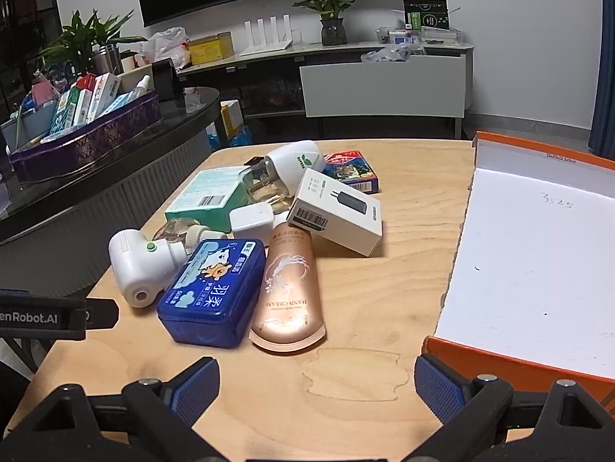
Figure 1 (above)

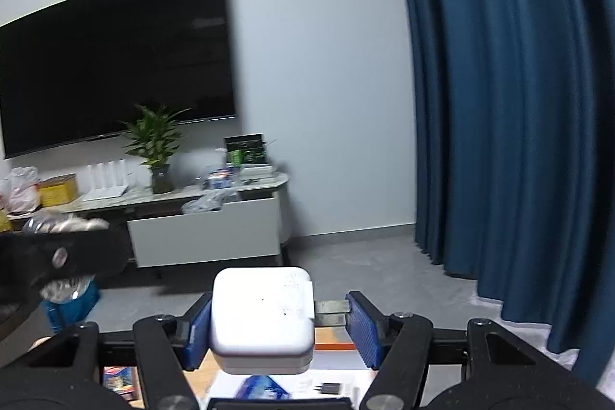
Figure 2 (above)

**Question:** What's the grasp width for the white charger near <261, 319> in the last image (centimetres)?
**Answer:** Approx. 3.6 centimetres.

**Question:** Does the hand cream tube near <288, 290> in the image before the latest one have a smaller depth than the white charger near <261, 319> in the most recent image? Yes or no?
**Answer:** No.

